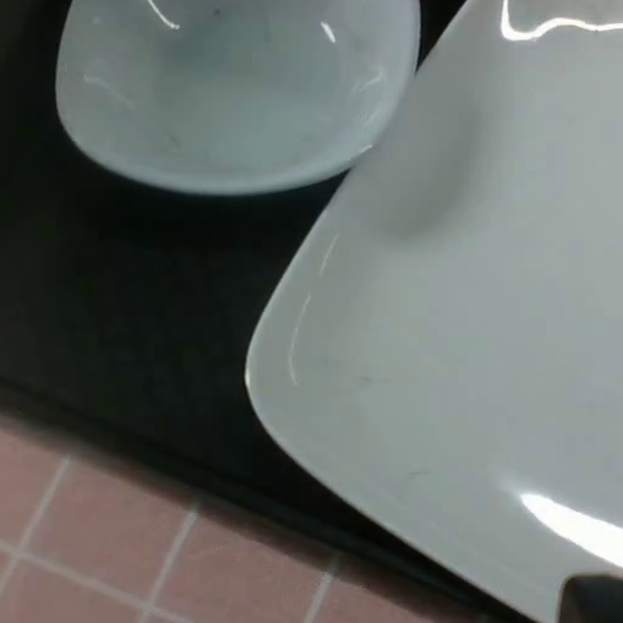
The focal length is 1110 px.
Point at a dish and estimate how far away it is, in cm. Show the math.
Position in the image: (235, 42)
Edge pixels: (59, 51), (417, 51)
Apparent size = 417 - 59 = 358 px
True size ≈ 12.9 cm
Distance from the camera = focal length × true size / apparent size = 1110 × 12.9 / 358 = 40.0 cm
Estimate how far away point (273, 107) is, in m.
0.411
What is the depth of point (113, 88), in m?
0.406
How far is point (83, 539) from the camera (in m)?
0.358
